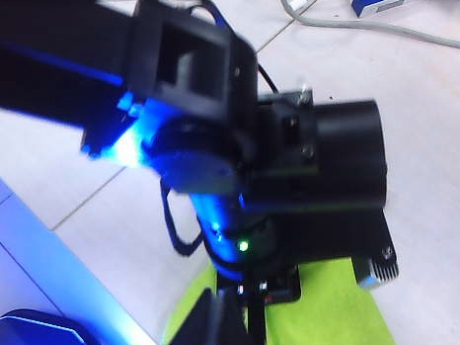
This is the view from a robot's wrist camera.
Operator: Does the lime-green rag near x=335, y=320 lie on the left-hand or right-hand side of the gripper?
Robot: Right.
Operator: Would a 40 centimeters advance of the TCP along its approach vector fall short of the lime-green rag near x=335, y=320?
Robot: No.
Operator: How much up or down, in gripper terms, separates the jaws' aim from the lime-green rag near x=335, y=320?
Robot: 27.0 centimeters down.
